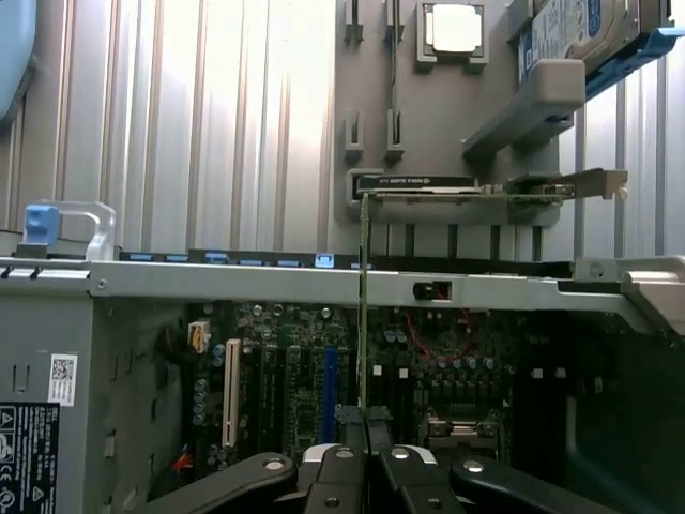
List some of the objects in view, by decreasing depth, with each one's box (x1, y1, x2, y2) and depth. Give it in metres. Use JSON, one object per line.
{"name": "light blue plastic object", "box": [587, 28, 685, 101], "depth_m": 0.234}
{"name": "light blue plastic object", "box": [24, 205, 60, 246], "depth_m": 0.217}

